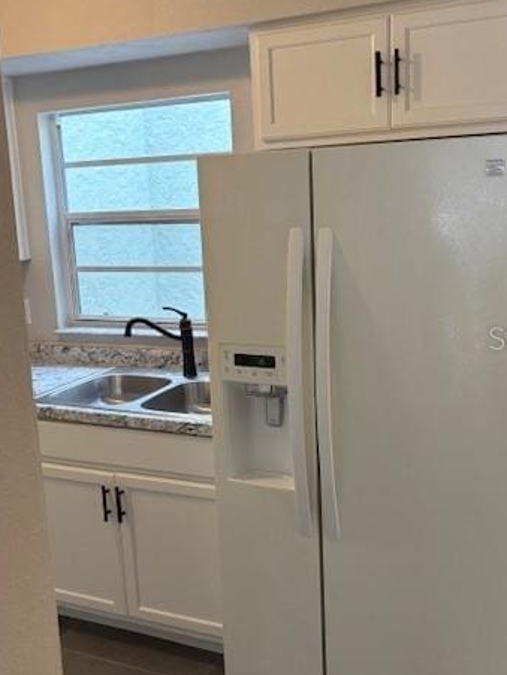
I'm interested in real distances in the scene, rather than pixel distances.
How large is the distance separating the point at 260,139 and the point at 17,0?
3.53ft

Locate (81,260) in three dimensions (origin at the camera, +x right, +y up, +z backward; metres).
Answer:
(-0.80, 0.36, -3.27)

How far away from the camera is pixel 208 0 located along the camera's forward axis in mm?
2111

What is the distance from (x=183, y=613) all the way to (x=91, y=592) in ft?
1.24

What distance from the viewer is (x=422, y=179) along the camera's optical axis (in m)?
1.65

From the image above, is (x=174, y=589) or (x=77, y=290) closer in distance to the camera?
(x=174, y=589)

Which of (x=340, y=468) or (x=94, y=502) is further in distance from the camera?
(x=94, y=502)

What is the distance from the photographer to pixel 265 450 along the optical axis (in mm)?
2054

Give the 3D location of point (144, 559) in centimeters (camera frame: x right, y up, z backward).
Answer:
(-38, -77, -244)

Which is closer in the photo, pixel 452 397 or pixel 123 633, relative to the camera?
pixel 452 397

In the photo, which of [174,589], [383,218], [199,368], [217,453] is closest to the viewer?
[383,218]

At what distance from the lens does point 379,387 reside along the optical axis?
1.77 metres

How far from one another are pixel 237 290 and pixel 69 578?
4.58ft

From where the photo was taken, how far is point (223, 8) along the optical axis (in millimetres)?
2087

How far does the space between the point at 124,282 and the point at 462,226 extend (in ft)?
6.27

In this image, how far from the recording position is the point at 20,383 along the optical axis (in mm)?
786

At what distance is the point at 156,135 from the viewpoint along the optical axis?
2986 mm

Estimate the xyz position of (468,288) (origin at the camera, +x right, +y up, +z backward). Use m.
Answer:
(0.51, 0.12, -1.64)

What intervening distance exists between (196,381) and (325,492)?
38.2 inches

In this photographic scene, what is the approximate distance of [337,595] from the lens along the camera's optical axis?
1.93 meters

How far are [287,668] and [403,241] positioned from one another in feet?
4.21

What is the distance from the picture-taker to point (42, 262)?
3.25 meters

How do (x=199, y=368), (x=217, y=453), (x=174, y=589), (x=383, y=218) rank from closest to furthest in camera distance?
1. (x=383, y=218)
2. (x=217, y=453)
3. (x=174, y=589)
4. (x=199, y=368)
